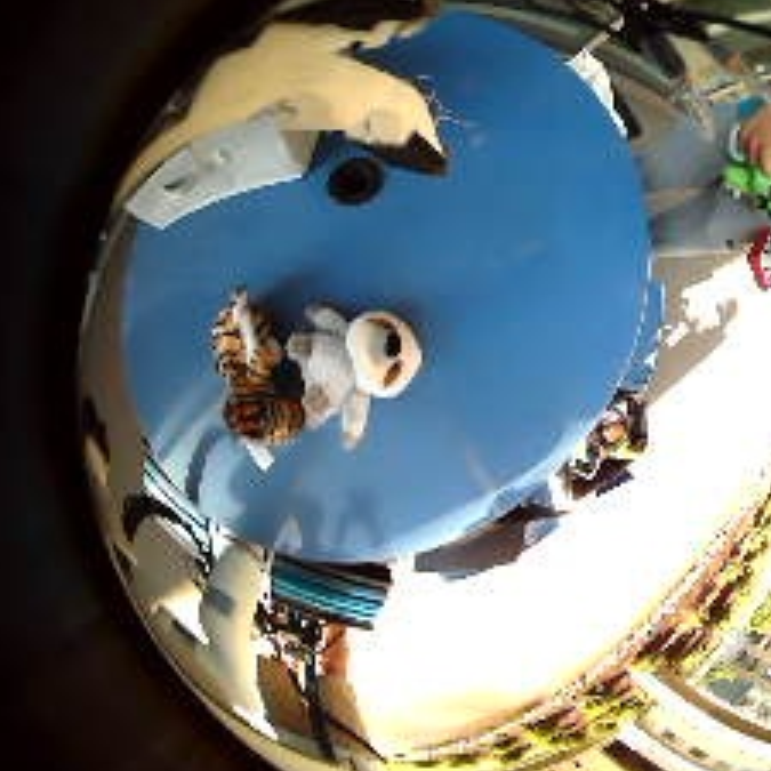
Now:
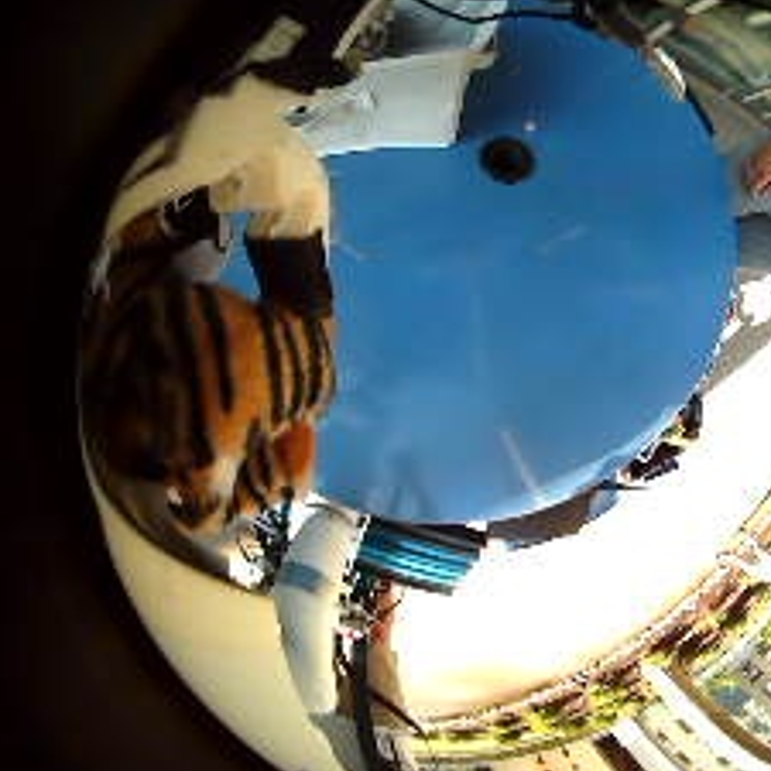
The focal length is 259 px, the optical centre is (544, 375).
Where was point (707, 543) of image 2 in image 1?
[676, 546]
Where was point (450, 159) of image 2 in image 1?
[301, 191]
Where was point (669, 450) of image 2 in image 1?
[616, 464]
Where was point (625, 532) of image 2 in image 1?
[579, 549]
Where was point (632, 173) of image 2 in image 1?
[503, 176]
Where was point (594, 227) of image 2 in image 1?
[451, 241]
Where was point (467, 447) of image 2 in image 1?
[332, 487]
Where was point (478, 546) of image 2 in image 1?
[382, 583]
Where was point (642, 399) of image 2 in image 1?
[530, 426]
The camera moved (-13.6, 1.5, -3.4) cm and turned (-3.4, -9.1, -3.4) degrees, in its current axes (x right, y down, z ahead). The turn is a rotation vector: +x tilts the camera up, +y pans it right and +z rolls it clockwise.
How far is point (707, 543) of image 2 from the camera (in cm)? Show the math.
In image 1: (676, 546)
Lens distortion: too large to triangulate
Estimated depth ≈ 299.9 cm
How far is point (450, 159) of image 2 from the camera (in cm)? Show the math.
In image 1: (301, 191)
Lens distortion: too large to triangulate
Estimated depth ≈ 25.3 cm
